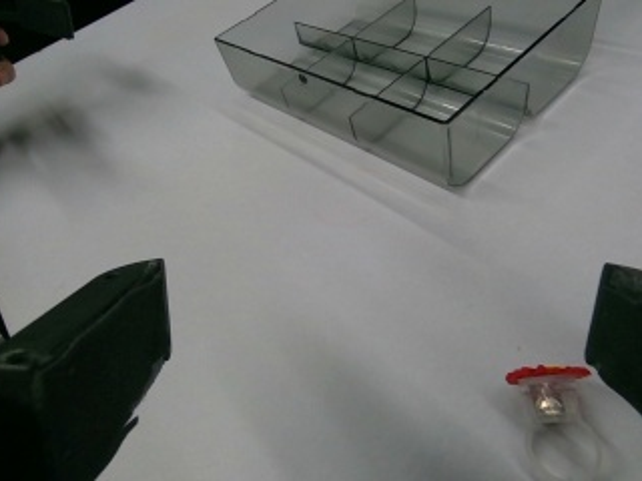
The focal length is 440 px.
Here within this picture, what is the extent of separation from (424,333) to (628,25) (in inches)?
9.03

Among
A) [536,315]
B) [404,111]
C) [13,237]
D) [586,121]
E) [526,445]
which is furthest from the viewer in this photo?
[13,237]

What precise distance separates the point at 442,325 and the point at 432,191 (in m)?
0.071

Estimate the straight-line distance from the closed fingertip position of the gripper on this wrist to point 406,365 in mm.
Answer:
64

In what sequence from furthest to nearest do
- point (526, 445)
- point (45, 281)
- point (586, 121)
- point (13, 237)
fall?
point (13, 237) → point (45, 281) → point (586, 121) → point (526, 445)

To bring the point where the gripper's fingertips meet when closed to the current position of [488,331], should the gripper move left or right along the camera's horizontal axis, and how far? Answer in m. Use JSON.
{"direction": "right", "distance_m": 0.050}

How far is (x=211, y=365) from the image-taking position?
183 mm

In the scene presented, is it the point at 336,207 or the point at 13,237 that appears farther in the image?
the point at 13,237

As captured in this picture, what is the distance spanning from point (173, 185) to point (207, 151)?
0.032 meters

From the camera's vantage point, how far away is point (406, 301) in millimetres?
175

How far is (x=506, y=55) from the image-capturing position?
258mm

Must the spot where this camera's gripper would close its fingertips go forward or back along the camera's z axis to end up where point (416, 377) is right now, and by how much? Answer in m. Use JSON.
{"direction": "forward", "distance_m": 0.043}

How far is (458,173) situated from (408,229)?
34 millimetres

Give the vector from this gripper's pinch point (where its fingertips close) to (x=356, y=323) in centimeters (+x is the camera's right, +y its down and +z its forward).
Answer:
(0.2, 2.7, 6.4)

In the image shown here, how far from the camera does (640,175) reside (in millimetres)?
182

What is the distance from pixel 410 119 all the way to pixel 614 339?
12.6 cm

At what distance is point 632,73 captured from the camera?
0.222 meters

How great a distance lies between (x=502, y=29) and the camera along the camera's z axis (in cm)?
25.9

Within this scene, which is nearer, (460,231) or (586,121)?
(460,231)

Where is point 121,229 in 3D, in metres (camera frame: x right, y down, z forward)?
(-0.116, -0.006, 0.257)

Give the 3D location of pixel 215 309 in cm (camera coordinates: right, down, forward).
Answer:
(-4.8, 3.2, 20.1)

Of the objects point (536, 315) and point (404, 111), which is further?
point (404, 111)

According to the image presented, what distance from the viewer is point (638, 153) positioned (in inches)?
7.46

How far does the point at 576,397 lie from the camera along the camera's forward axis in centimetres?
13.6

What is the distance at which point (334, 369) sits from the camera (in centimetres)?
16.6

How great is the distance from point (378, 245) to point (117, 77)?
1.079 ft

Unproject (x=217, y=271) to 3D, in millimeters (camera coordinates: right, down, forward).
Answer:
(-50, 15, 215)
